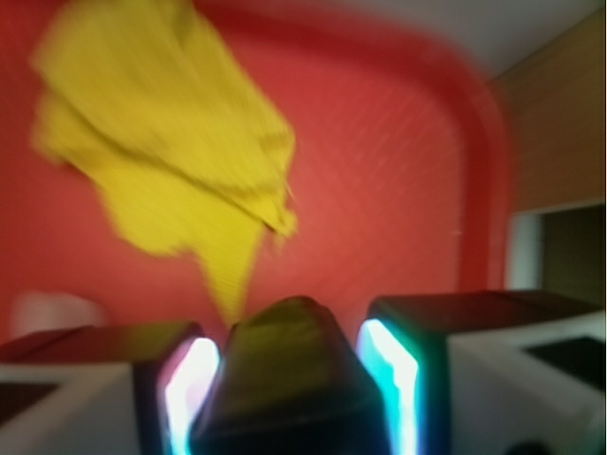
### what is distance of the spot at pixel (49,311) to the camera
Judging by eye, the spot at pixel (49,311) is 4.3 in from the camera.

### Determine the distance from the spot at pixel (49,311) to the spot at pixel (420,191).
A string stretched from the spot at pixel (49,311) to the spot at pixel (420,191) would measure 6.4 in.

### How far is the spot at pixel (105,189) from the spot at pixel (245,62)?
The segment joining the spot at pixel (105,189) and the spot at pixel (245,62) has a length of 3.0 in.

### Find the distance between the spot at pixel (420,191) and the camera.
The distance between the camera and the spot at pixel (420,191) comes out to 5.7 in.

